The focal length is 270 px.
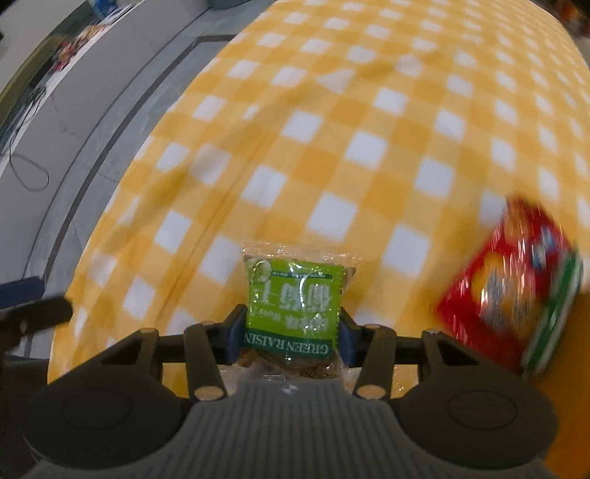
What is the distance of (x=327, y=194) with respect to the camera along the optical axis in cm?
19.1

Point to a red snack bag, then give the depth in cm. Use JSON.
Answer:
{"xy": [512, 290], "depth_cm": 12.7}

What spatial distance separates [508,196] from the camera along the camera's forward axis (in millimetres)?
166

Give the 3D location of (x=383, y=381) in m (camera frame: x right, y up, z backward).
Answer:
(0.023, -0.033, -0.060)

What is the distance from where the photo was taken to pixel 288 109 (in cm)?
21.7

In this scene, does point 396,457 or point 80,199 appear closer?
point 396,457

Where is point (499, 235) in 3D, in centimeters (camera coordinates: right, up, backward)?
(13.0, 0.7, -13.6)

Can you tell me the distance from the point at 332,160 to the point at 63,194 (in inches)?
46.05

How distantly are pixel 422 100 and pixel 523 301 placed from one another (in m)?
0.183

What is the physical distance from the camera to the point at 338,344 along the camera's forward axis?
4.51 inches

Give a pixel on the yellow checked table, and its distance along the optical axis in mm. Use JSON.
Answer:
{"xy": [332, 129], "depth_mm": 205}

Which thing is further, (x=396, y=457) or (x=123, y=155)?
(x=123, y=155)

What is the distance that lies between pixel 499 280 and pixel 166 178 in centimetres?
26.0

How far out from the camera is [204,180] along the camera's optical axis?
0.212 m

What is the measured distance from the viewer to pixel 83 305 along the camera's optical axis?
202 mm

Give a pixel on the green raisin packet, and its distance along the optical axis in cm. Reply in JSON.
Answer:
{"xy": [292, 306], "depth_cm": 12.1}

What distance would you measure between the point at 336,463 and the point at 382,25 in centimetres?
38.3

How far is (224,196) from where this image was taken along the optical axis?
20.4cm

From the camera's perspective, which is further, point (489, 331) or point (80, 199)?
point (80, 199)

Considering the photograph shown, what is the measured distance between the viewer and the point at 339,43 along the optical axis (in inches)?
9.37
